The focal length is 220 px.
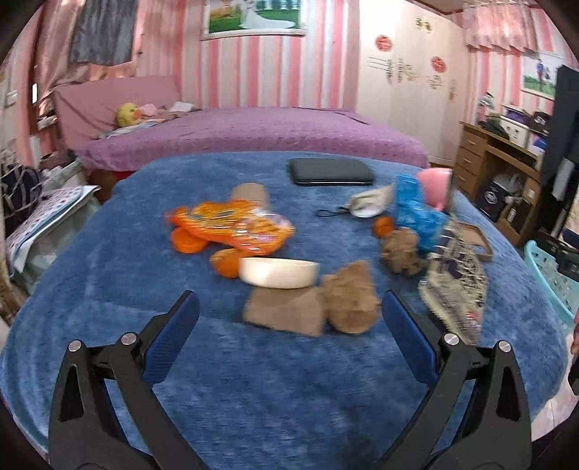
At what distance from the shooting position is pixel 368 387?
0.114 m

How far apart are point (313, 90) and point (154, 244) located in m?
2.890

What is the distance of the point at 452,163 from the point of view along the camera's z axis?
7.470ft

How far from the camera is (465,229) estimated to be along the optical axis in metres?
0.269

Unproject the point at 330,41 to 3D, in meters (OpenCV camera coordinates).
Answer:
(0.516, -2.386, 2.033)

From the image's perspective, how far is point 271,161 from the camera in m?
0.427

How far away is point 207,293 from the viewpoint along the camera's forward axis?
0.584 ft

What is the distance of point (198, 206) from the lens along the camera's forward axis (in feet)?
0.900

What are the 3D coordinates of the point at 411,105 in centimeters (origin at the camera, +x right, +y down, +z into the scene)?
(139.2, -141.5, 196.9)

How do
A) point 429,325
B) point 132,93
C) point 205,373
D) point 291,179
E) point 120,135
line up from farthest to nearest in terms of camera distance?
point 132,93 → point 120,135 → point 291,179 → point 205,373 → point 429,325

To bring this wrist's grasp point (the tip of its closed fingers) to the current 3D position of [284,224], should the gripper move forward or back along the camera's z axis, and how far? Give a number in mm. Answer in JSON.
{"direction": "forward", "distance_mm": 108}

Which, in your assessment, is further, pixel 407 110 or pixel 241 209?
pixel 407 110

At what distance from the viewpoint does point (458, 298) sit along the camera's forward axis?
0.143m

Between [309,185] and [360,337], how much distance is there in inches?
10.46

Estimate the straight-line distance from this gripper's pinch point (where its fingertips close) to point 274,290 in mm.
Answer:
32

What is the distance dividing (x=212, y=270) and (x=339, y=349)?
0.132m

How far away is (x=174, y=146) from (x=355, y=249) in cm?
101.6

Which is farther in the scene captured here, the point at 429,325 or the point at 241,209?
the point at 241,209

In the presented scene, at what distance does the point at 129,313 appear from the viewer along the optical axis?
5.36 inches

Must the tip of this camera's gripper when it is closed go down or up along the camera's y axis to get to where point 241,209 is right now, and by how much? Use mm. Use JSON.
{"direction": "up", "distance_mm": 58}

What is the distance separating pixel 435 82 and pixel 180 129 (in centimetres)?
268.9

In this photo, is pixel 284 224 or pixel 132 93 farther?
pixel 132 93

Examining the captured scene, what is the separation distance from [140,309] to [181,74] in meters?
3.234

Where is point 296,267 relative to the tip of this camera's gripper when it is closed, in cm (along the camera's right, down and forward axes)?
(0.6, -0.7, 3.4)

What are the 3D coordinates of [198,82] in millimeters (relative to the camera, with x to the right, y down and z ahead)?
(-1199, -1935, 2297)

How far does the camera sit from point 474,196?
1610mm

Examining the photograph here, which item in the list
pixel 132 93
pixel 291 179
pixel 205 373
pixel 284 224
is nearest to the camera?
pixel 205 373
